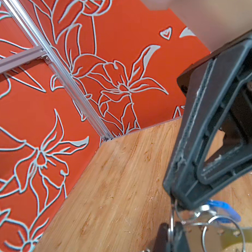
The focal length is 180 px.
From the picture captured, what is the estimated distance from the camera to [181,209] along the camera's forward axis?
0.271 feet

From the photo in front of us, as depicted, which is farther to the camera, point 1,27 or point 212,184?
point 1,27

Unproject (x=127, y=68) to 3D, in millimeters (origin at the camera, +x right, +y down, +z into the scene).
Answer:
(14, -202, 708)

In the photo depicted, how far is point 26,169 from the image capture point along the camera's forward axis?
62.8cm

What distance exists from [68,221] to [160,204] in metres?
0.286

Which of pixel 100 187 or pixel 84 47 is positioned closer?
pixel 100 187

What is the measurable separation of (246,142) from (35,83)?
0.742 meters

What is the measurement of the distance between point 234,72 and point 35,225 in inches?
26.41

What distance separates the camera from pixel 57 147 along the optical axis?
0.724 meters

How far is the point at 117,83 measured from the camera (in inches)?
29.82

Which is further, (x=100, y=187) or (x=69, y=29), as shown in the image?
(x=69, y=29)

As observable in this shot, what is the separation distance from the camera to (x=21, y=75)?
69.6 centimetres

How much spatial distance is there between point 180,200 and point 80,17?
0.719m

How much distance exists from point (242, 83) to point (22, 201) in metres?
0.653

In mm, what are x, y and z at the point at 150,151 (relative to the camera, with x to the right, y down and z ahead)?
(82, 76, 584)

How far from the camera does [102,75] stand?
2.492 ft

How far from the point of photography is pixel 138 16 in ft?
1.959

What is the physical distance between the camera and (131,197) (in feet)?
1.556

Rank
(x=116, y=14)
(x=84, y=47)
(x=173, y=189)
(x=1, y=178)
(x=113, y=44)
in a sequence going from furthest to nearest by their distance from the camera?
(x=84, y=47) > (x=113, y=44) > (x=116, y=14) > (x=1, y=178) > (x=173, y=189)

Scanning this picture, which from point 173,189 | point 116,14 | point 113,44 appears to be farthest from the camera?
point 113,44

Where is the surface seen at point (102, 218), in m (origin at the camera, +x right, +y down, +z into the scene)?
(-0.053, 0.216, 0.479)

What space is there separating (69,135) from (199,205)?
737mm

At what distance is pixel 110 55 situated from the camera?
2.311ft
